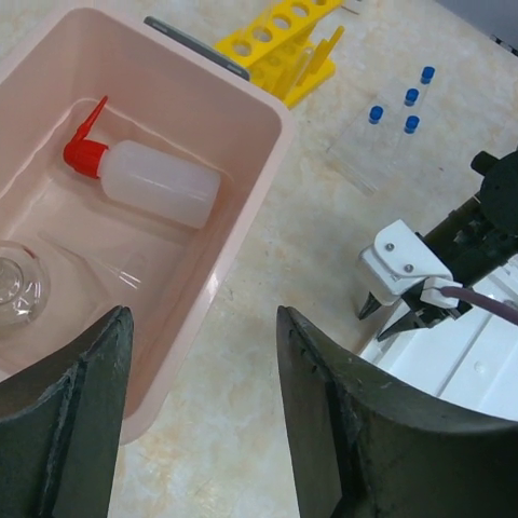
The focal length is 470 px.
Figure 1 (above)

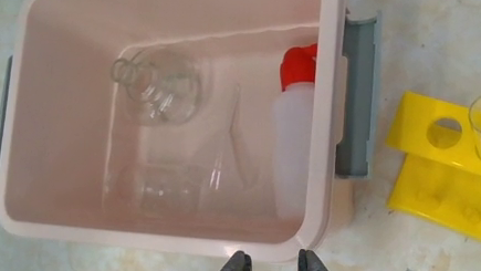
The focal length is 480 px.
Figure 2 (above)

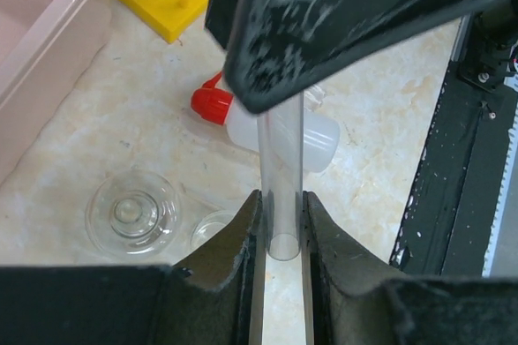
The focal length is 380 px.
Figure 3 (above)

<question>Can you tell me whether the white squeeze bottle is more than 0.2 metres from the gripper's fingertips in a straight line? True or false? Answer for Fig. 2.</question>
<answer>true</answer>
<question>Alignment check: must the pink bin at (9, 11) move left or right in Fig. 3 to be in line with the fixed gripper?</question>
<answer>right</answer>
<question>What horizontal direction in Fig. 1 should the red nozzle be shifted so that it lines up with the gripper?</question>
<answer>right</answer>
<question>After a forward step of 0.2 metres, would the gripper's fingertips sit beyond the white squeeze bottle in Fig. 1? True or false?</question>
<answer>false</answer>
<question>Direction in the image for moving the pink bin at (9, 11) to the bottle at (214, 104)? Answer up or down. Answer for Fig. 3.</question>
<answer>down</answer>
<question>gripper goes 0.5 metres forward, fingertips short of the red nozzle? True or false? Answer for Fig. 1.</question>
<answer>false</answer>
